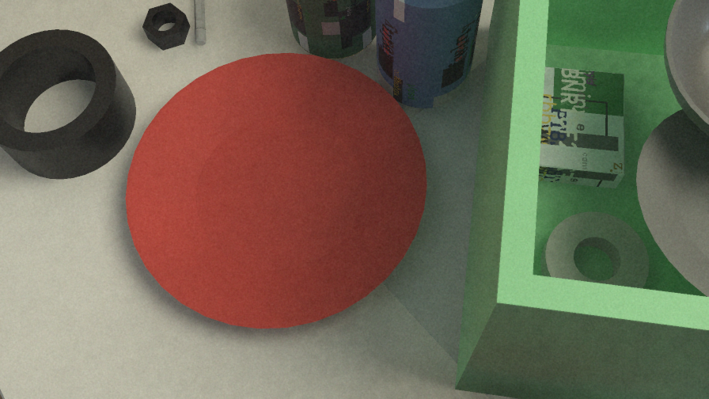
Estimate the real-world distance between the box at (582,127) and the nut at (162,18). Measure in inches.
14.0 inches
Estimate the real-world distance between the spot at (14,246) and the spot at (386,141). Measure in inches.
11.5 inches
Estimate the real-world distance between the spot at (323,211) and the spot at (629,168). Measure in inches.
9.2 inches
